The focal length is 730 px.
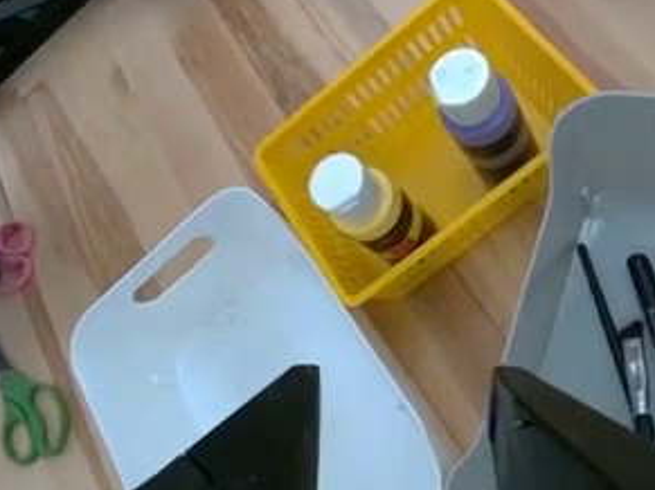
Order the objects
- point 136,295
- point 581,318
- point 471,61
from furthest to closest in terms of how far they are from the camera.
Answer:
point 136,295 → point 581,318 → point 471,61

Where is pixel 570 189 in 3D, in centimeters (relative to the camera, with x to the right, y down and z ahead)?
(11.4, -2.5, 34.1)

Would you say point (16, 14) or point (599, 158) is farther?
point (16, 14)

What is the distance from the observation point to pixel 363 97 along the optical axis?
411mm

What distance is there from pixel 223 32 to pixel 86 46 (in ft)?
0.436

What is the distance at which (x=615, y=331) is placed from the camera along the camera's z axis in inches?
13.63

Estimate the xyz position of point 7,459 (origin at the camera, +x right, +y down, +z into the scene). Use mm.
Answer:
(-220, 148, 501)

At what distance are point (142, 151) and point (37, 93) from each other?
0.450 feet

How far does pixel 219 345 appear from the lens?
0.446 metres

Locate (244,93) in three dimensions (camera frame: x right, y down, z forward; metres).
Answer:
(-0.056, -0.102, 0.502)

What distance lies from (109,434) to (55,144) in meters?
0.284

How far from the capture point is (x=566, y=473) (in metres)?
0.076

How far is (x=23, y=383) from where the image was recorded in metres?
0.510

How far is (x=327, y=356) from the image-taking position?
41.2 cm

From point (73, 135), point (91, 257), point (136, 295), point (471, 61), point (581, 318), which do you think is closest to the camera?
point (471, 61)

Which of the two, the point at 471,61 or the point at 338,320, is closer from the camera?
the point at 471,61

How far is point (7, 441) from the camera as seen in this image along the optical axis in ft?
1.650

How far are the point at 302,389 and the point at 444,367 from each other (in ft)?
0.986

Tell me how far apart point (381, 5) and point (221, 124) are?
0.131 meters

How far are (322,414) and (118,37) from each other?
346 mm

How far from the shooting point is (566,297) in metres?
0.363

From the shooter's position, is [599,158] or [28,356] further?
[28,356]

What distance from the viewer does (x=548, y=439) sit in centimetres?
8.0
